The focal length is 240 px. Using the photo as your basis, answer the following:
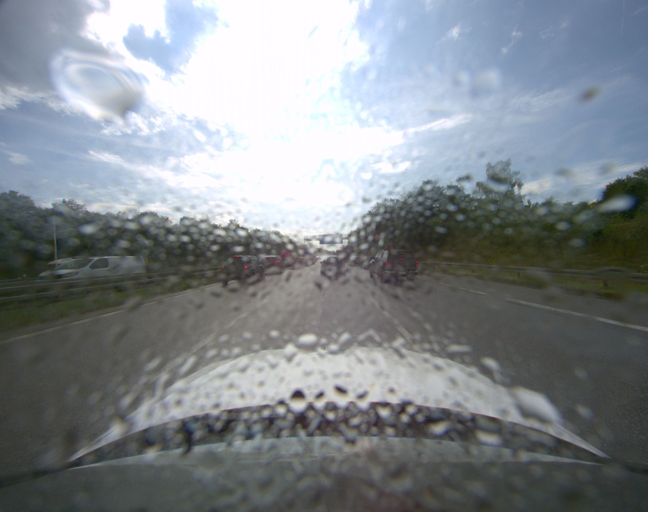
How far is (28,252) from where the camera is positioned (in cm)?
5969

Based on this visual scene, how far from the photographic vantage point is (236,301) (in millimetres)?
8712

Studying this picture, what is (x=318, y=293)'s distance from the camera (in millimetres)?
9822

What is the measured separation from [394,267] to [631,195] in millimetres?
71816

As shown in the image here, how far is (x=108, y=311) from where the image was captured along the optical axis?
7610 mm

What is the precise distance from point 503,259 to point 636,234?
8.55 m

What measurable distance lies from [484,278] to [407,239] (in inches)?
1156

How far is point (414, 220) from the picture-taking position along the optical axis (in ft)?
124

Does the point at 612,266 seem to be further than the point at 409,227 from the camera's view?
No

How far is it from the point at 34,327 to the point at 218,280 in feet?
31.0

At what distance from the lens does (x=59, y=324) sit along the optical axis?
6200 millimetres

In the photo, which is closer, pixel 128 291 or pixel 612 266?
pixel 128 291

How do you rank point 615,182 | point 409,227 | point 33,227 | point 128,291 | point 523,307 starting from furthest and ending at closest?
point 615,182, point 33,227, point 409,227, point 128,291, point 523,307

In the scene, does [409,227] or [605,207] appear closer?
[409,227]

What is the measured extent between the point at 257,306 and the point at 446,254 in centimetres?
2928

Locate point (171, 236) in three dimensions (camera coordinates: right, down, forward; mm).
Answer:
(-49229, -5579, 75876)

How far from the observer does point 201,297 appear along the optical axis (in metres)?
9.16

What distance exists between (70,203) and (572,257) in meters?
102

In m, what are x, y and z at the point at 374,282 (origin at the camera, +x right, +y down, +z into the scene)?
(2.53, 1.54, 13.31)

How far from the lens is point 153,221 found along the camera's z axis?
238ft

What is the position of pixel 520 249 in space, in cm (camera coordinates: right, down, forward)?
(1736, -43, 2197)

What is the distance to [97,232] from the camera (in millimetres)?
61606

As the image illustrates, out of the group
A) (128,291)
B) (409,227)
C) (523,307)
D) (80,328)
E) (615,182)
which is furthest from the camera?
(615,182)
